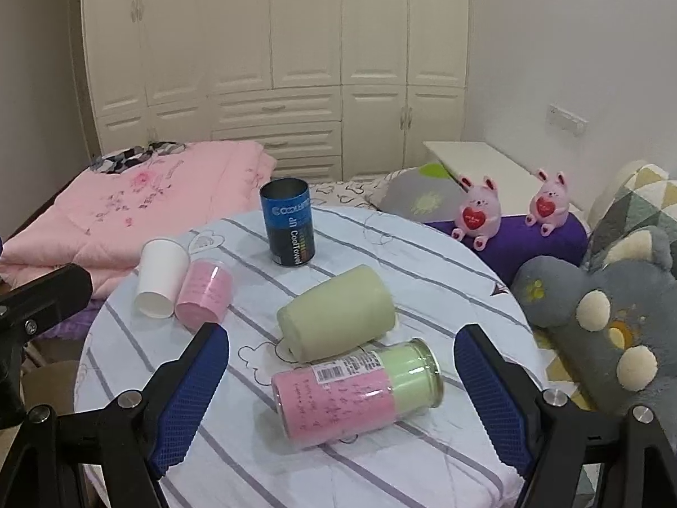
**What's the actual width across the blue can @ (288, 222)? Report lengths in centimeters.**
Close to 6.1 cm.

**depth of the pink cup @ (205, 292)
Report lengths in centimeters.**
I'd estimate 35.8 cm.

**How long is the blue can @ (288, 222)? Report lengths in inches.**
Looks like 4.7 in.

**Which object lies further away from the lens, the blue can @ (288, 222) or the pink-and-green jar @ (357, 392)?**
the blue can

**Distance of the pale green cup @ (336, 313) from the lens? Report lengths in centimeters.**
32.0 cm or so.

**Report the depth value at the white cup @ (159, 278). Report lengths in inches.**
It's roughly 14.7 in from the lens.

